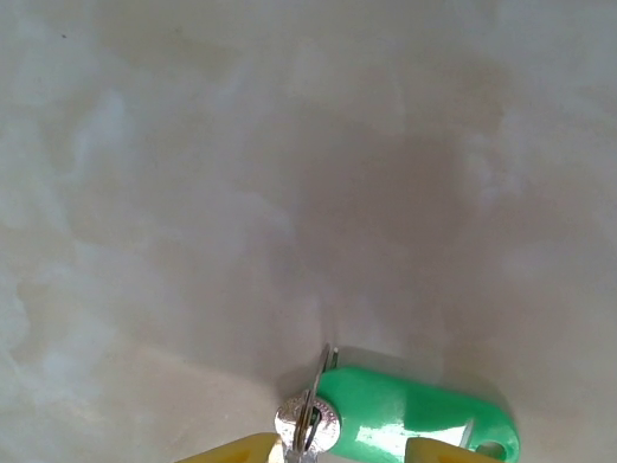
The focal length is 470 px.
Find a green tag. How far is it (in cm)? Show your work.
Pixel: (384, 409)
Opposite edges: (334, 408), (518, 454)
Apparent size = sqrt((518 - 334)^2 + (454 - 408)^2) = 190 px
Actual size: about 4.1 cm
Distance = focal length * actual size / apparent size = 470 * 4.1 / 190 = 10.1 cm
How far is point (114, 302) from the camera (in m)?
0.108
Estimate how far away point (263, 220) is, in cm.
10.1
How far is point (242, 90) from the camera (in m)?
0.096
